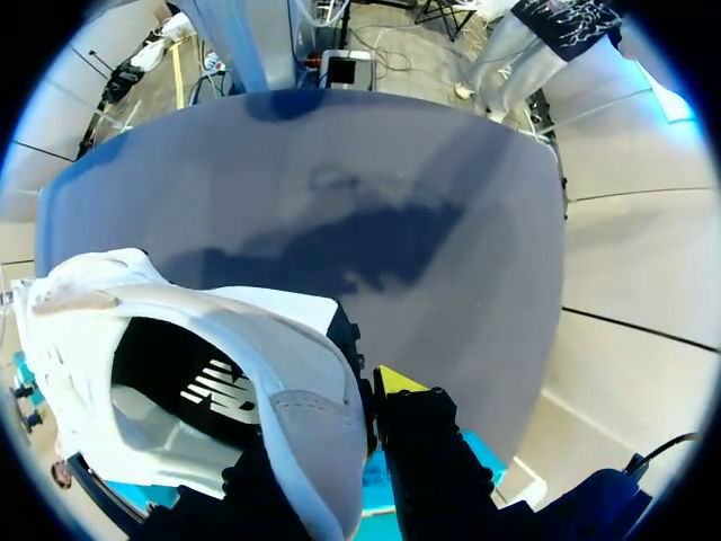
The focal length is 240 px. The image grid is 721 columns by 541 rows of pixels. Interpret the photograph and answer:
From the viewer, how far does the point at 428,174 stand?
33.9cm

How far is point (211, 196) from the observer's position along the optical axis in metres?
0.295

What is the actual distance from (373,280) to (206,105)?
42.7cm

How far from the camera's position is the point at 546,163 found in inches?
14.78

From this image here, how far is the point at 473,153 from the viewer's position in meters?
0.347

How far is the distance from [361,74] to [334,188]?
0.762 meters

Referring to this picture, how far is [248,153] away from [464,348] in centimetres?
47.3

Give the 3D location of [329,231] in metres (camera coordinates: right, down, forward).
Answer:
(-0.040, -0.062, 0.325)

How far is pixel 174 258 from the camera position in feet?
0.962

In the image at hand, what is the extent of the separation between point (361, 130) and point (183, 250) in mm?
333

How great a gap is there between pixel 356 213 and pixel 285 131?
173 mm

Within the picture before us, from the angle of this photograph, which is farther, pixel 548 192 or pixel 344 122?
pixel 548 192

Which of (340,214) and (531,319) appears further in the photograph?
(531,319)

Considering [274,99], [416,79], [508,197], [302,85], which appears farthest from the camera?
[416,79]

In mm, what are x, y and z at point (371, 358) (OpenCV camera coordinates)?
(19, 126, 347)

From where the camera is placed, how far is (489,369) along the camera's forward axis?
38.3 centimetres

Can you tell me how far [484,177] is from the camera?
35.3 centimetres

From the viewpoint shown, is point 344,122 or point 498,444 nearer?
point 344,122

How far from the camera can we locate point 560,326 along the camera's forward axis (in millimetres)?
413

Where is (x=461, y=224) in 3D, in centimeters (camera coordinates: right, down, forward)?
(16.6, -8.2, 35.3)

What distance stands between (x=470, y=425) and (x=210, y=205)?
0.630 m

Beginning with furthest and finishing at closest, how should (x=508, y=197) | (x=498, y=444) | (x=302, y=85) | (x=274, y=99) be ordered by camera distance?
(x=302, y=85) > (x=498, y=444) > (x=508, y=197) > (x=274, y=99)

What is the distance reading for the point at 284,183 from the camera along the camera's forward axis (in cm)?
31.0
